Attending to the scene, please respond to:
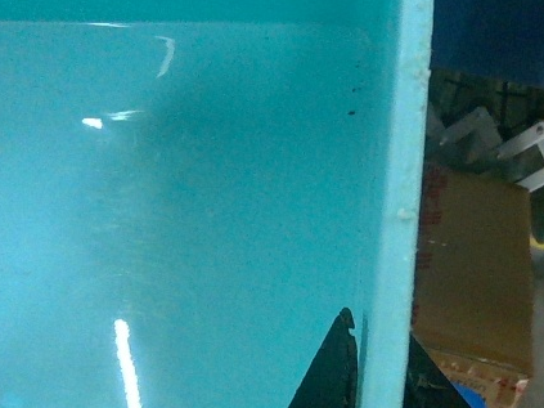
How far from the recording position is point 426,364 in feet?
0.263

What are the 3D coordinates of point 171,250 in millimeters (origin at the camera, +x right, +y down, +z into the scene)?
(-31, 15, 165)

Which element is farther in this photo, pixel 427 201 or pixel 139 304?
pixel 427 201

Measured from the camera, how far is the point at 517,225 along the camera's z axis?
32.81 inches

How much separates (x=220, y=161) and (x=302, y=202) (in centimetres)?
3.1

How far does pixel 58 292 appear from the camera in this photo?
168mm

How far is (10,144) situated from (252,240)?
91 mm

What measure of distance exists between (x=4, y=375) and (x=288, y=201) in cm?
10.1

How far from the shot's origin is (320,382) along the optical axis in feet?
0.256

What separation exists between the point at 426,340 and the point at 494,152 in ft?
1.554

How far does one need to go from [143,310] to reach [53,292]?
0.031 metres

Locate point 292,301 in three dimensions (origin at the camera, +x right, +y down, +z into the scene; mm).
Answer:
(6, 29, 150)

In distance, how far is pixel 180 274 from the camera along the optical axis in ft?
0.531

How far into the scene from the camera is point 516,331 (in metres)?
0.651

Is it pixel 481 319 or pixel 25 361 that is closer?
pixel 25 361

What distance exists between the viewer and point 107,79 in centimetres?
18.1

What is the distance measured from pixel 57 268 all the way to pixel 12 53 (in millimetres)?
77

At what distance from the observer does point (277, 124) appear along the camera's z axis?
0.549 ft

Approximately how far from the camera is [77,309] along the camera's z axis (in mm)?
165

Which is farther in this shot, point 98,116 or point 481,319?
point 481,319

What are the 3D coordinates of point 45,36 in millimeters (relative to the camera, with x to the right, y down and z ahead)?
(-77, -57, 185)

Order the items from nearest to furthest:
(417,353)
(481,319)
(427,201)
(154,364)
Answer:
(417,353) → (154,364) → (481,319) → (427,201)

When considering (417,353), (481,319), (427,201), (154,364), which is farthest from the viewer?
(427,201)
